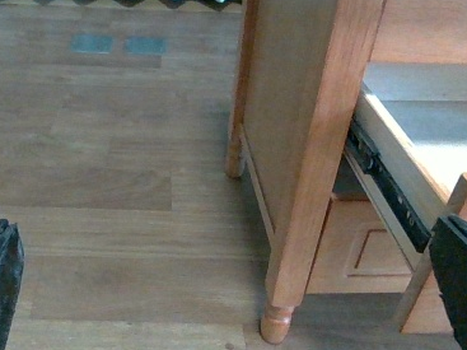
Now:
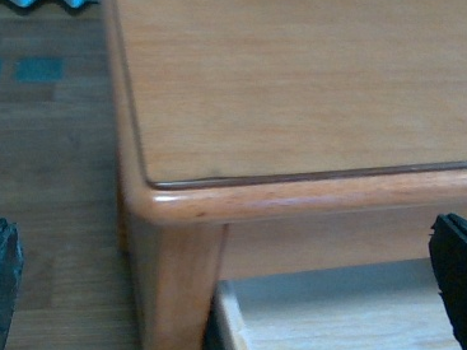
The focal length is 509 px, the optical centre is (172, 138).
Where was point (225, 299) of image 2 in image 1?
[369, 94]
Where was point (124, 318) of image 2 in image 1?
[235, 222]
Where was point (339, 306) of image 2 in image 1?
[452, 144]
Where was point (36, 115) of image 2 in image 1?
[146, 77]
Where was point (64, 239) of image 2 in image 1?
[179, 164]
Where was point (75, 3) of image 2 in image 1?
out of view
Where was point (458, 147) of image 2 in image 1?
out of view
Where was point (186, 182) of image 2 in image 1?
out of view
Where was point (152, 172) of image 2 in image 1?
out of view
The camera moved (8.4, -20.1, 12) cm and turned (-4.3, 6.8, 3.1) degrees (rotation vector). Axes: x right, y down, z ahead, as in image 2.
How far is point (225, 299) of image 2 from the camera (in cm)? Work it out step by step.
Same point in image 1: (369, 94)
Lens distortion: small
Without the rotation = (369, 94) rotated by (4.3, -6.8, -3.1) degrees = (300, 49)
Parallax in y = 49 - 299 = -250 px
Pixels from centre = 49 - 138 = -89 px
Depth = (focal length * move down - pixels from centre * move ahead) / parallax = (509 * (-20.1) - (-89) * 12) / (-250) = (-10230.9 - (-1068)) / (-250) = -9162.9 / (-250) = 36.7 cm
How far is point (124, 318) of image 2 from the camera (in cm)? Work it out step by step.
Same point in image 1: (235, 222)
Lens distortion: small
Without the rotation = (235, 222) rotated by (4.3, -6.8, -3.1) degrees = (177, 181)
Parallax in y = 181 - 318 = -137 px
Pixels from centre = 181 - 138 = 43 px
Depth = (focal length * move down - pixels from centre * move ahead) / parallax = (509 * (-20.1) - 43 * 12) / (-137) = (-10230.9 - 516) / (-137) = -10746.9 / (-137) = 78.4 cm
